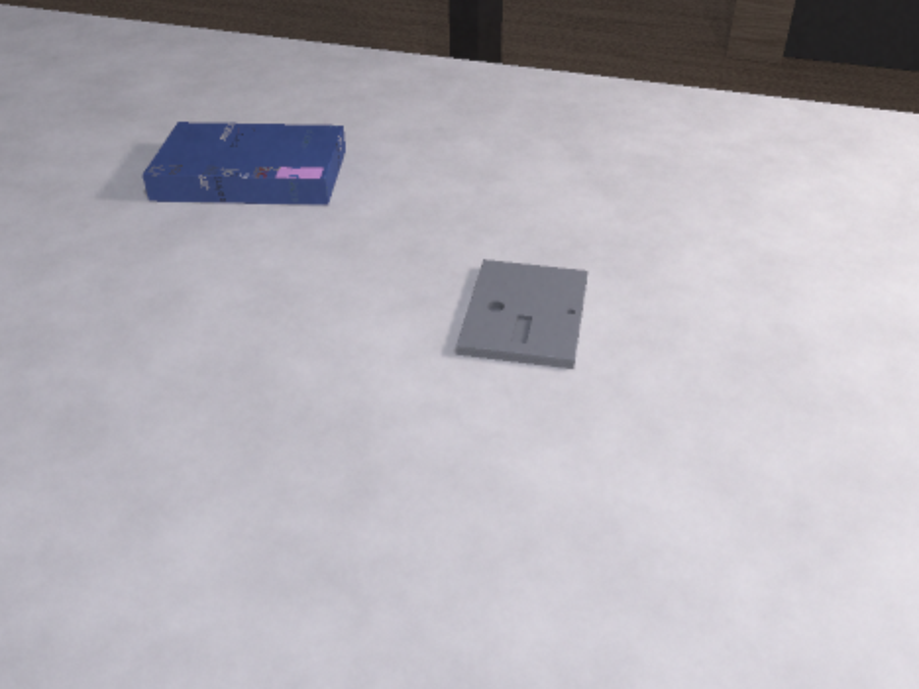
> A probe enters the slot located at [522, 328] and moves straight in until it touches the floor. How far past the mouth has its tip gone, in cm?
around 0.4 cm
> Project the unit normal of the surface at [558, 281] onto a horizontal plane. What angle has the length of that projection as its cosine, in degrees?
around 90 degrees
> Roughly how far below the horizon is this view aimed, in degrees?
around 40 degrees
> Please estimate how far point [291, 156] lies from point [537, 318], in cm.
around 29.8 cm
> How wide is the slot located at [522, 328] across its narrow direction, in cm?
around 1.1 cm
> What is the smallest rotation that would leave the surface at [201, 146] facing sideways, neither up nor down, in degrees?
around 90 degrees
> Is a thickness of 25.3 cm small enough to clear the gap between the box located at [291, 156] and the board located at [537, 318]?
no
